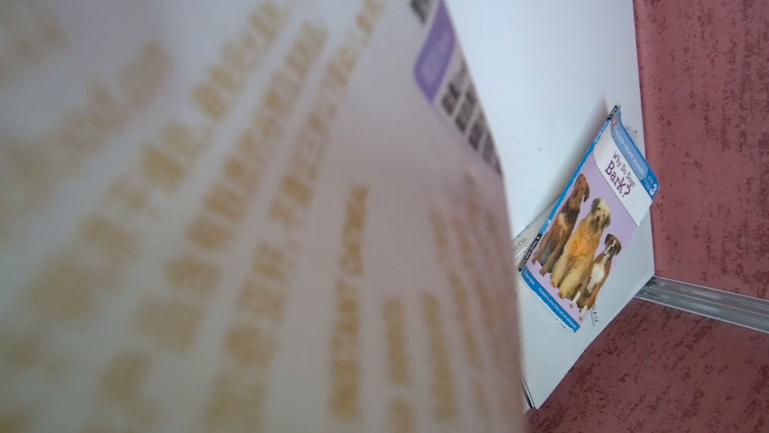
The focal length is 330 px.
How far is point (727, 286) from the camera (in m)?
0.53
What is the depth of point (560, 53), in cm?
38.0
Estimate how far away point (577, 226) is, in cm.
40.4
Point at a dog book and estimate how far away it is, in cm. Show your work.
Position in the image: (568, 260)
Endpoints: (548, 307), (640, 152)
Span in pixels = √((640 − 548)² + (307 − 152)²) = 180 px
True span ≈ 23.0 cm
Depth = focal length × true span / span in pixels = 330 × 23.0 / 180 = 42.2 cm
